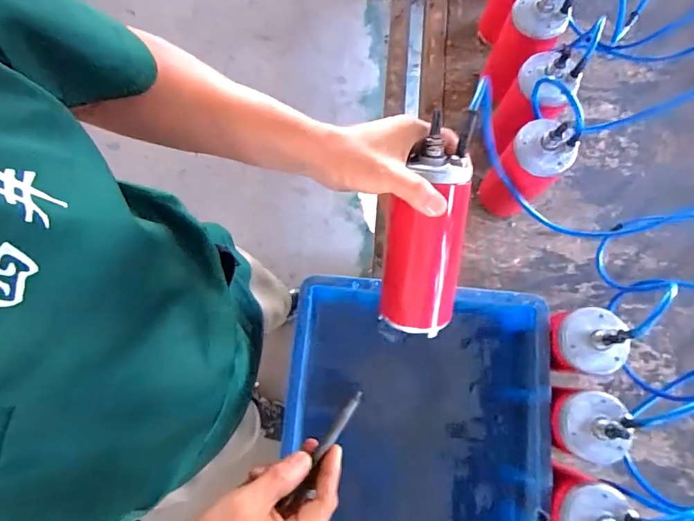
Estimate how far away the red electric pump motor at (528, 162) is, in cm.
60.4
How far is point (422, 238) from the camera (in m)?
0.396
